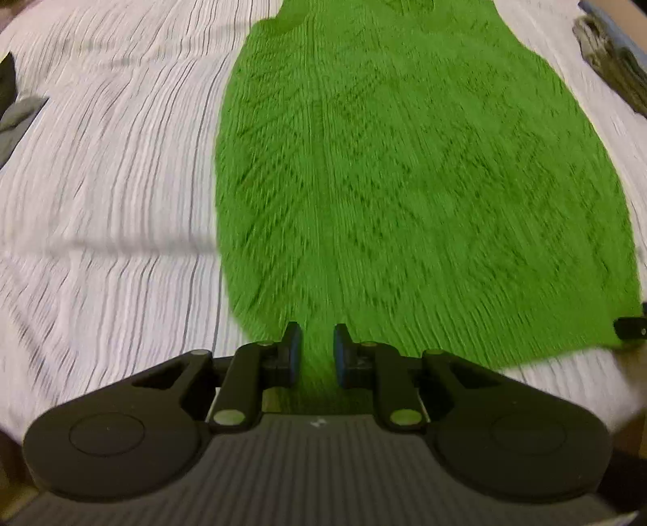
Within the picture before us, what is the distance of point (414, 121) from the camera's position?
214mm

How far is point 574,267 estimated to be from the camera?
0.545 feet

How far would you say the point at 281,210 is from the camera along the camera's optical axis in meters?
0.191

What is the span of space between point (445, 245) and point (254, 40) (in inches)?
11.36

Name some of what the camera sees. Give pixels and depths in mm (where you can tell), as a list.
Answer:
- white striped bed cover (101, 182): 206 mm
- bright green knitted vest (404, 162): 201 mm
- dark grey garment (16, 105)

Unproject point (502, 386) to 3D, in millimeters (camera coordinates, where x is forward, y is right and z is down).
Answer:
(63, 49, 34)

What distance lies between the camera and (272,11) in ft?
0.939

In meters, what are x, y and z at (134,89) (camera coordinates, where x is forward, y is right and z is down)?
(0.249, -0.206, -0.189)

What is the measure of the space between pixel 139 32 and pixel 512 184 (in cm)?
51.7

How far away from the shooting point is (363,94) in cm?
22.5

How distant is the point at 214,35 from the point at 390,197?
30.7 cm

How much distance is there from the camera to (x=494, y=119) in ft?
0.708

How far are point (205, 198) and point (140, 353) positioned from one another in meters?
0.118

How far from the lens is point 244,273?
18.1 centimetres

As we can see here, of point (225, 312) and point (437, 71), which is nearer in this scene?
point (225, 312)

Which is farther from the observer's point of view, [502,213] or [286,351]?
[502,213]

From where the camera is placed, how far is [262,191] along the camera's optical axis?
196 millimetres

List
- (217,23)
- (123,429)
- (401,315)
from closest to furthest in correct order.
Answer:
(123,429) → (401,315) → (217,23)
